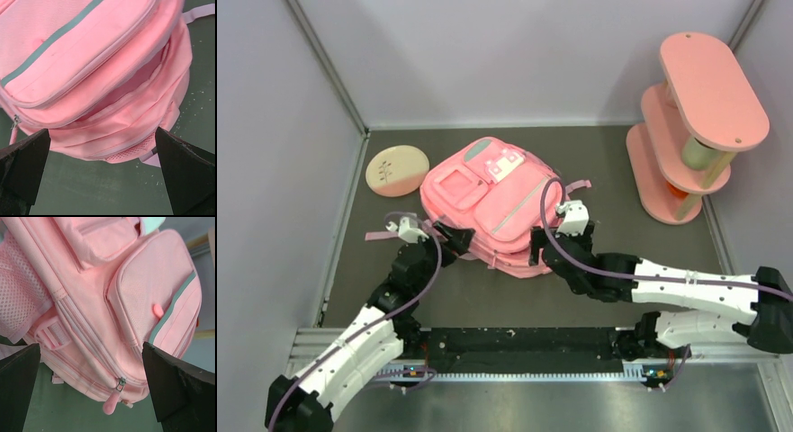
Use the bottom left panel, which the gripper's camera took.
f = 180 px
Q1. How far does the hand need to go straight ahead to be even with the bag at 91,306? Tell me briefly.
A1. Roughly 1.6 inches.

